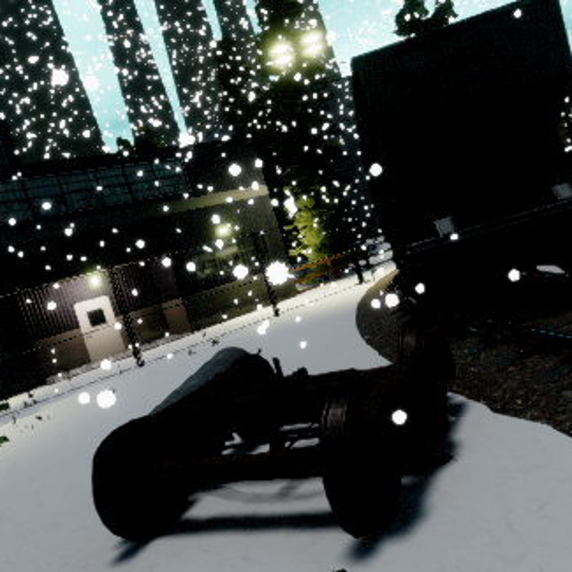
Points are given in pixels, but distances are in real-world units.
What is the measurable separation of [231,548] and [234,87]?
38.7 m

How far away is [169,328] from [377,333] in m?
16.0

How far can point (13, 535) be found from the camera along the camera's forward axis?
567cm

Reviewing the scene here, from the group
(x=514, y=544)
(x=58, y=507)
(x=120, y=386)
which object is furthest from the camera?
(x=120, y=386)

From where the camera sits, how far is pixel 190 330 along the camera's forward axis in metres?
23.7

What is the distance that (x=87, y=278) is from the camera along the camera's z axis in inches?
922

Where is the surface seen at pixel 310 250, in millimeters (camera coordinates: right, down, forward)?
(1227, -1670, 27911)

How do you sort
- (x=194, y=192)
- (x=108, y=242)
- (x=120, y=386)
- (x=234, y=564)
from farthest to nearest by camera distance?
(x=194, y=192) > (x=108, y=242) > (x=120, y=386) > (x=234, y=564)

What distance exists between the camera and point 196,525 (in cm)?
468

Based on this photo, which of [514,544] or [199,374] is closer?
[514,544]

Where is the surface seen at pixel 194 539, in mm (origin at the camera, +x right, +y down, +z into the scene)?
(-728, 2027, 4414)

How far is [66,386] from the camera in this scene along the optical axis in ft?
58.7

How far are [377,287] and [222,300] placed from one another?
26.6 ft

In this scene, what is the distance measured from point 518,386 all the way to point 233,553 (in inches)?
128

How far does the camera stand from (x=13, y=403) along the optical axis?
17.3 metres

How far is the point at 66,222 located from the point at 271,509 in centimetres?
1901

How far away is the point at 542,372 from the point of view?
5.60 metres

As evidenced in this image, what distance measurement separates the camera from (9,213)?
20275 millimetres

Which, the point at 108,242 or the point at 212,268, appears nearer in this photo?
the point at 108,242

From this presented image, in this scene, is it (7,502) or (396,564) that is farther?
(7,502)

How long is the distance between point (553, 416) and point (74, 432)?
8360 mm

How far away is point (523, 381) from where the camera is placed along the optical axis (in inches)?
221

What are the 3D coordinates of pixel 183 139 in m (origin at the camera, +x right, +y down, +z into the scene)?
(-1.42, -2.01, 7.97)
